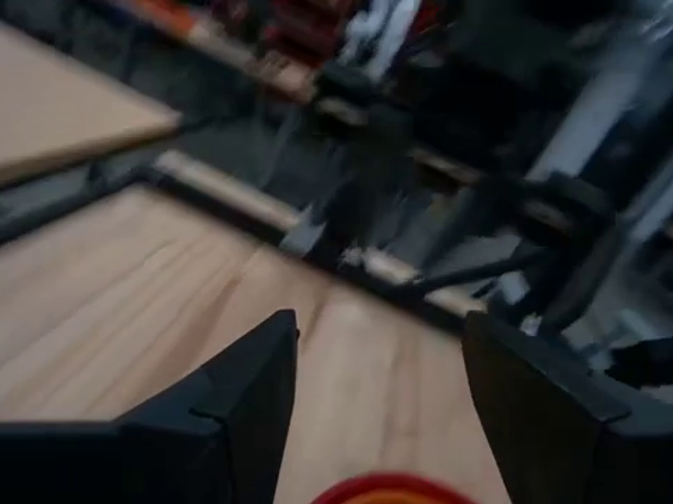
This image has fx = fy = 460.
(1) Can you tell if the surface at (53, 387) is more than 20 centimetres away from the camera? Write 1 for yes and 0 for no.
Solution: 1
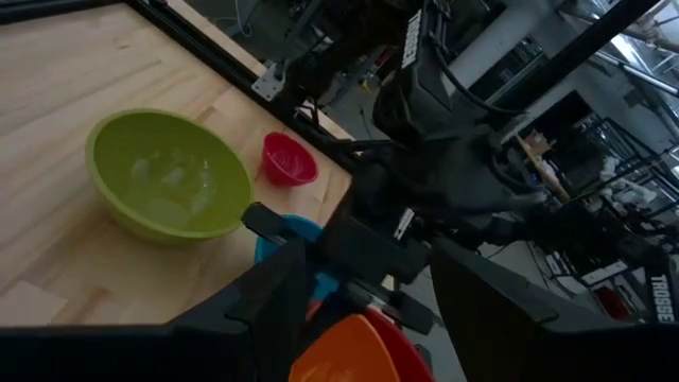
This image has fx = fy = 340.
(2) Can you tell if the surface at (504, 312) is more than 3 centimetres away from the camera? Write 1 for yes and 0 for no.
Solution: 1
